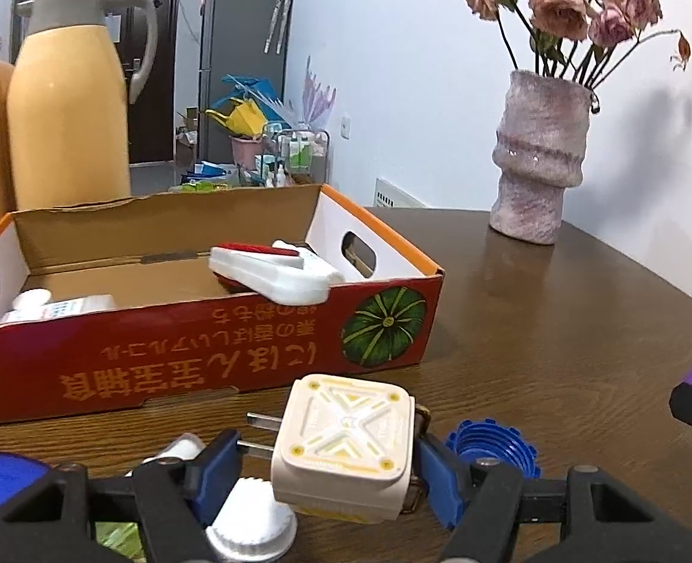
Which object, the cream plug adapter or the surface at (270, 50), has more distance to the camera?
the surface at (270, 50)
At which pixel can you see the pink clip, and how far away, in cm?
No pink clip in view, so I can't say.
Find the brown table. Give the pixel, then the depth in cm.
(602, 319), 41.8 centimeters
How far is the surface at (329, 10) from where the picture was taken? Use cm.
around 193.8 centimeters
